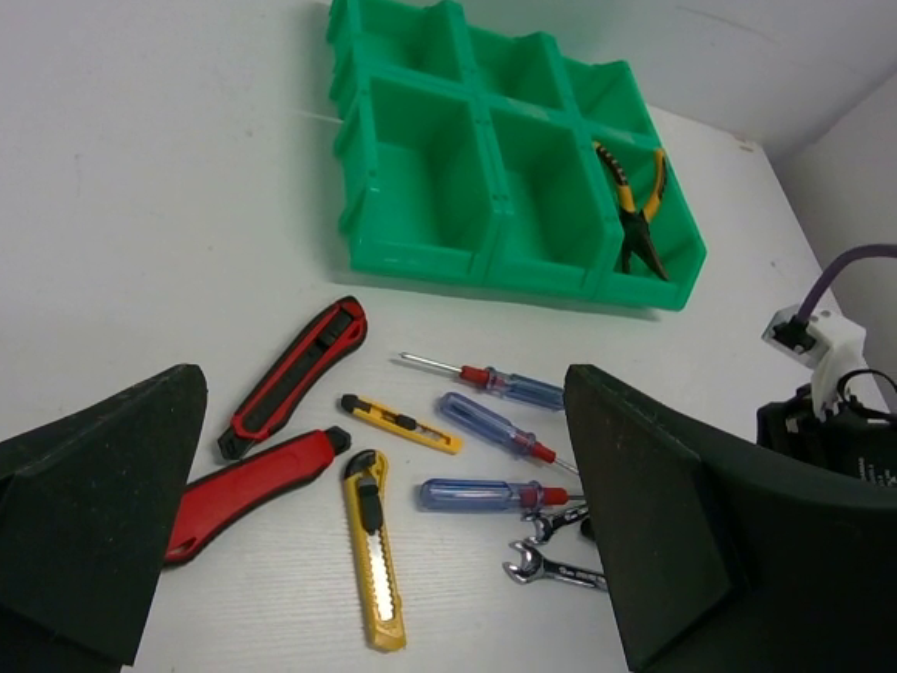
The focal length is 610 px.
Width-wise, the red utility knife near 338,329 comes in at 29 mm.
